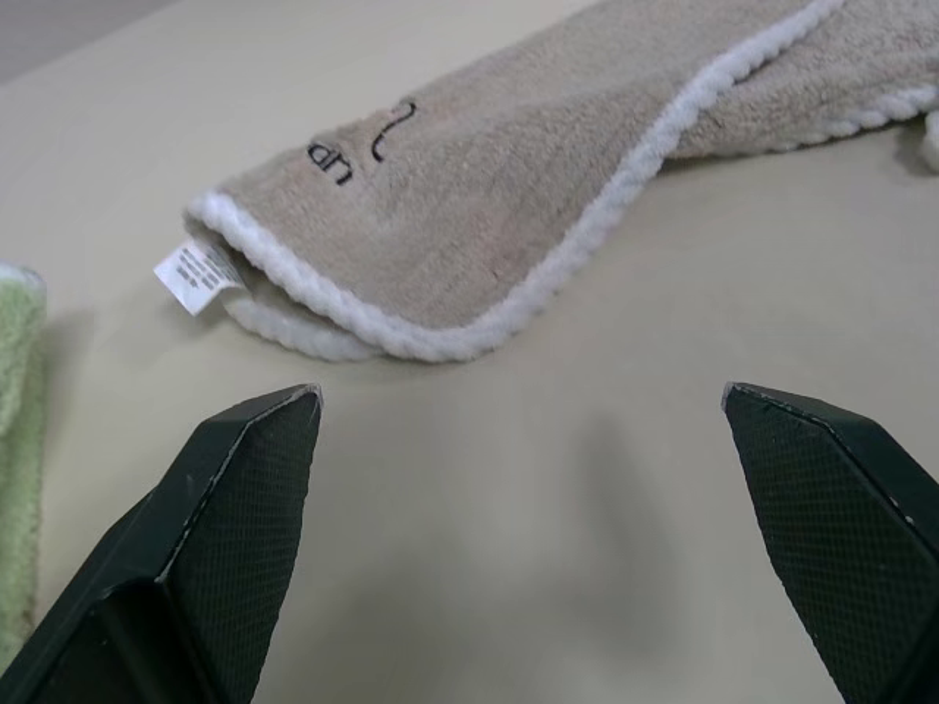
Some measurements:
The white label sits 0.19 meters from the camera.
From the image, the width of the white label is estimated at 0.02 meters.
